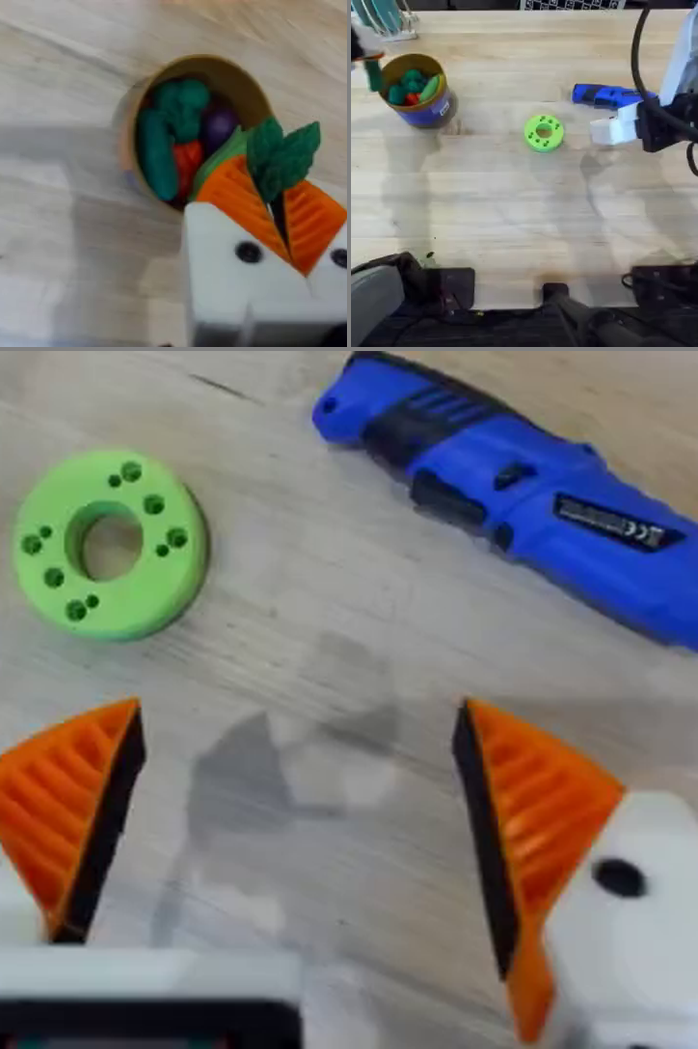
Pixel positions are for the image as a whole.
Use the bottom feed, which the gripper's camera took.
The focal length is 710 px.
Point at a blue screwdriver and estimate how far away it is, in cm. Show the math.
Location: (548, 500)
Endpoints: (537, 573), (601, 460)
Span in the image = √((601 − 537)² + (573 − 460)²) = 130 px
Actual span ≈ 4.9 cm
Distance = focal length × actual span / span in the image = 710 × 4.9 / 130 = 26.8 cm
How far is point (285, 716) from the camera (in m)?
0.335
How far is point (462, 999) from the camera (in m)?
0.319
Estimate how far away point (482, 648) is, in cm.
32.7
